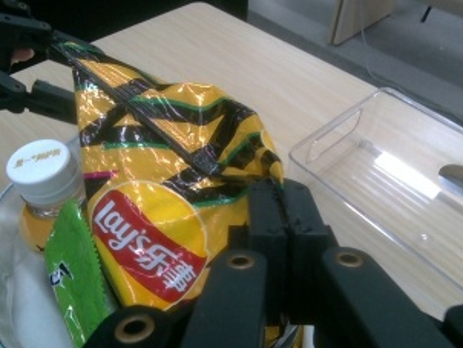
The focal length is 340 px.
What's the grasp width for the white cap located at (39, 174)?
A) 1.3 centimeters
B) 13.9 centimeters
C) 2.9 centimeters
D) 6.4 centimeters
C)
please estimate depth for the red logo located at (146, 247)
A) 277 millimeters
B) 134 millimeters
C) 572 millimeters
B)
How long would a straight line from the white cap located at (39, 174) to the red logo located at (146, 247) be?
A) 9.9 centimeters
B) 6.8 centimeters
B)
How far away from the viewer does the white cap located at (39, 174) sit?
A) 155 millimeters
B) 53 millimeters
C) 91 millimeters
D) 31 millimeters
A)
